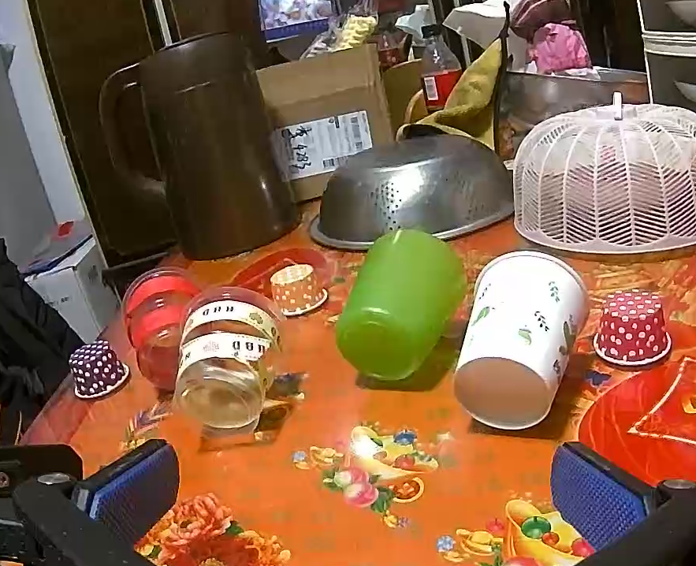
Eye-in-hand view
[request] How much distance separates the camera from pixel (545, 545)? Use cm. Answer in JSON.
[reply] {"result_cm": 23}
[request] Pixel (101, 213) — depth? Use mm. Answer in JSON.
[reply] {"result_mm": 1325}
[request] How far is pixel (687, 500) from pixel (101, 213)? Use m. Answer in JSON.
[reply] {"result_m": 1.42}
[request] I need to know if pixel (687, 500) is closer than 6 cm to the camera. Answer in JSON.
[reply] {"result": false}
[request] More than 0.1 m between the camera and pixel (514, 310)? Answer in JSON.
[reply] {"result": true}
